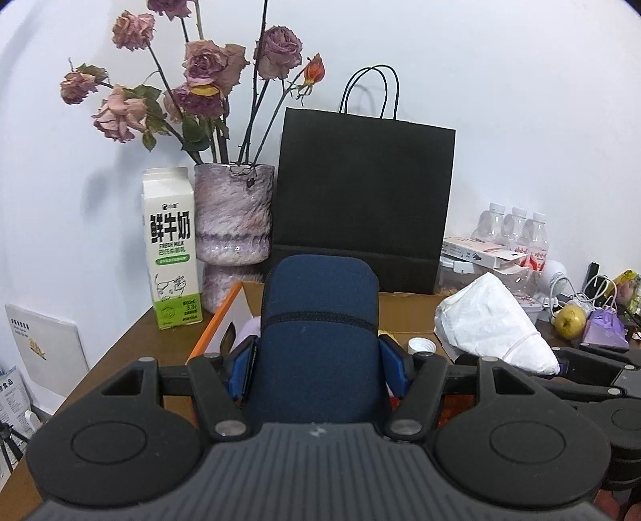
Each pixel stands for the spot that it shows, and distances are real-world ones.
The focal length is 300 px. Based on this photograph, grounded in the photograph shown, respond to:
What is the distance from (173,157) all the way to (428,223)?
1.524ft

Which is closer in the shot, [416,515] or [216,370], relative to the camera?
[416,515]

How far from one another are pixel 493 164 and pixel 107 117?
64.5cm

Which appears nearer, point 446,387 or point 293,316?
point 446,387

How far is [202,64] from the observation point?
25.6 cm

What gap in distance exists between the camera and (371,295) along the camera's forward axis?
0.526 feet

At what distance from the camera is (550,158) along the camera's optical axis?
19.12 inches

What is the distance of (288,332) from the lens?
13.4cm

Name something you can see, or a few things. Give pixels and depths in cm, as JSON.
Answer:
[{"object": "red cardboard box", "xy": [218, 321], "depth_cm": 32.0}, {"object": "dark blue zippered pouch", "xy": [319, 321], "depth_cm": 13.8}, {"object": "milk carton", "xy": [171, 249], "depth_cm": 38.1}, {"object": "black paper bag", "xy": [361, 200], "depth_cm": 41.3}]

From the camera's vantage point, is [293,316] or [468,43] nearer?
[293,316]

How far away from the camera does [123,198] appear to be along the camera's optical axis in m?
0.510

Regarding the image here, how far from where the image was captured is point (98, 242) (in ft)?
1.757

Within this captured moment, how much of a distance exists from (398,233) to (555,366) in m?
0.318

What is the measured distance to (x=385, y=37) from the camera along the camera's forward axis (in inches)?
16.69

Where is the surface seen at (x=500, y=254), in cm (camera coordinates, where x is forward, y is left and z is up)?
(40.6, -28.3, 1.9)

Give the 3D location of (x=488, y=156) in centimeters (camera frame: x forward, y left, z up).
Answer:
(49.4, -33.4, 21.7)

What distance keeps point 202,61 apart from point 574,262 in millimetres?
871

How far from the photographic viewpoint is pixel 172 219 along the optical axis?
370 millimetres
